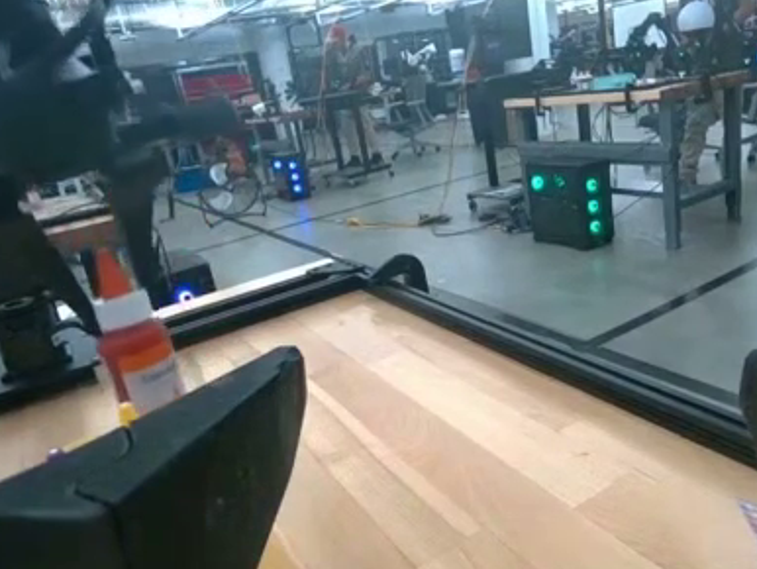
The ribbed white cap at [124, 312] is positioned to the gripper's left.
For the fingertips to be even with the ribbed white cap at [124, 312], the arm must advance 8 inches.
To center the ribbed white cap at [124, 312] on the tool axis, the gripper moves 7 inches left and 3 inches down.
